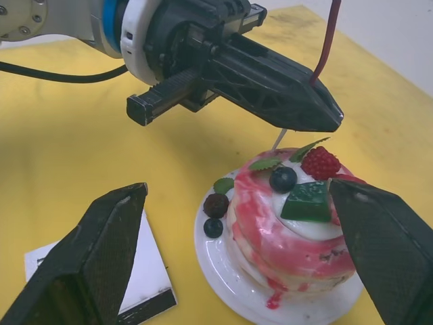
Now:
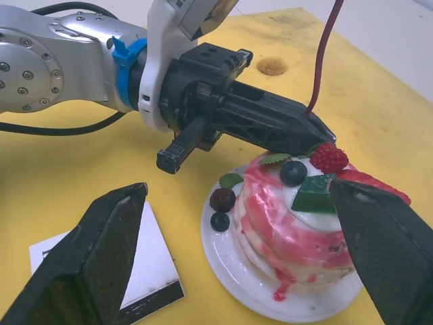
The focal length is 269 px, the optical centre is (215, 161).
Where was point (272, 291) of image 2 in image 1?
[265, 299]
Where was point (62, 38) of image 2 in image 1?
moved
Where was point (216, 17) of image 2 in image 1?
moved
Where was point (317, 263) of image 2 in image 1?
[308, 272]
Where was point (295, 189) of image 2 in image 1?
[285, 196]
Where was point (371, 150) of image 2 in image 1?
[373, 151]
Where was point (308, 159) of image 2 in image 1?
[299, 164]
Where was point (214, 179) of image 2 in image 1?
[208, 184]
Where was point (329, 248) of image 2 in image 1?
[319, 257]
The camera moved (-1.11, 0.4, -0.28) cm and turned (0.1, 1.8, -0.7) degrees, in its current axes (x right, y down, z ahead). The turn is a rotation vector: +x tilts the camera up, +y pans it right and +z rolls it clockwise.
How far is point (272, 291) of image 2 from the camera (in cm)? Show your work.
In image 1: (265, 299)
Lens distortion: small
With the camera's turn undone = (265, 299) rotated by (-0.1, -1.8, 0.7) degrees = (255, 299)
Disparity in x = 255 - 272 = -17 px
Pixels from centre = 255 - 215 = 40 px
Depth = (focal length * move right - pixels from centre * move ahead) / disparity = (269 * (-1.11) - 40 * (-0.28)) / (-17) = (-298.59 - (-11.2)) / (-17) = -287.39 / (-17) = 16.9 cm
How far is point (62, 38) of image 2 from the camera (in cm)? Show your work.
In image 1: it moved, so can't triangulate
Estimated depth ~ 16.4 cm
